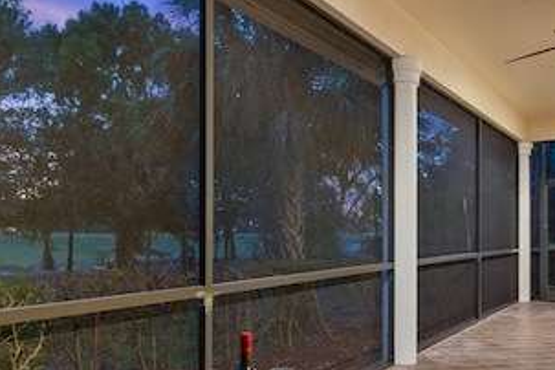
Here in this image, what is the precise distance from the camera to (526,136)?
8.85 metres

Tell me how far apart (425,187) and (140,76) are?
11.3 ft

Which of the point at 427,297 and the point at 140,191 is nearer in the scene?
the point at 140,191

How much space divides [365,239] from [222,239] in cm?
172

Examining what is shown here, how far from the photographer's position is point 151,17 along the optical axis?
2.56m

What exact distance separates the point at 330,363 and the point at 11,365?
7.68 ft

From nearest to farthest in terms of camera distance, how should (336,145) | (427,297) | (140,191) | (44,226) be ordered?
(44,226), (140,191), (336,145), (427,297)

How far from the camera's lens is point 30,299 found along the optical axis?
197cm

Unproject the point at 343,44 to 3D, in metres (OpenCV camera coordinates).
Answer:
(0.52, -1.06, 4.10)

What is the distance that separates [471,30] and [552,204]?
4955 mm

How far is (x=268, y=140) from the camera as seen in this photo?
322 cm

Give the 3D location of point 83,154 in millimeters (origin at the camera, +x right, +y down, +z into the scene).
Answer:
(-808, -113, 2181)

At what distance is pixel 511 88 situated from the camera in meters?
7.20

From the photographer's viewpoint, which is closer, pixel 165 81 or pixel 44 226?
pixel 44 226

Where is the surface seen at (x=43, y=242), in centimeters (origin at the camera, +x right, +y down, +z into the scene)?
(-92, 24, 203)

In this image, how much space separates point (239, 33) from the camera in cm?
308

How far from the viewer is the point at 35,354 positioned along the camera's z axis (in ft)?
6.44

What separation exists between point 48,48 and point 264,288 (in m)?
1.72

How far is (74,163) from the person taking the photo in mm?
2143

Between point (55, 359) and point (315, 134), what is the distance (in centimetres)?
228

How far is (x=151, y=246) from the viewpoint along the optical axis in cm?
243

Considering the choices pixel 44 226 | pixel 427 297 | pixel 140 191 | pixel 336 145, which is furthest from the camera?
pixel 427 297
